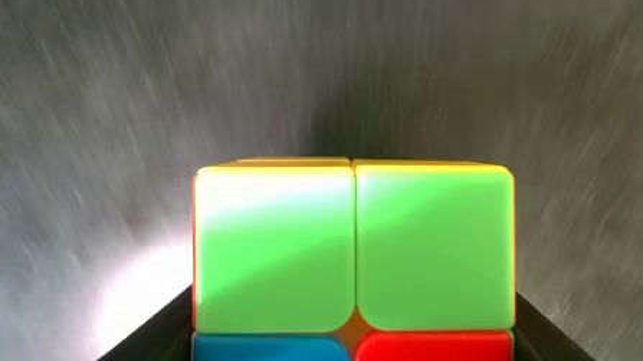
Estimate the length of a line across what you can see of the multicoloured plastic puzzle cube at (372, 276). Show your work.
Actual span ≈ 5.3 cm
Opposite edges: (194, 276), (514, 276)
Apparent span = 514 - 194 = 320 px
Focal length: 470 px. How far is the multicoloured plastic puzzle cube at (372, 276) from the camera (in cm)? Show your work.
Distance = focal length × actual span / apparent span = 470 × 5.3 / 320 = 7.8 cm
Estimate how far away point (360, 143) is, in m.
0.161
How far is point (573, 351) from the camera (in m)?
0.074
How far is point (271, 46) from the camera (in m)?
0.160
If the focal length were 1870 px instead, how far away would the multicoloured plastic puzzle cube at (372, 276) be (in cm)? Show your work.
Distance = focal length × actual span / apparent span = 1870 × 5.3 / 320 = 31.0 cm
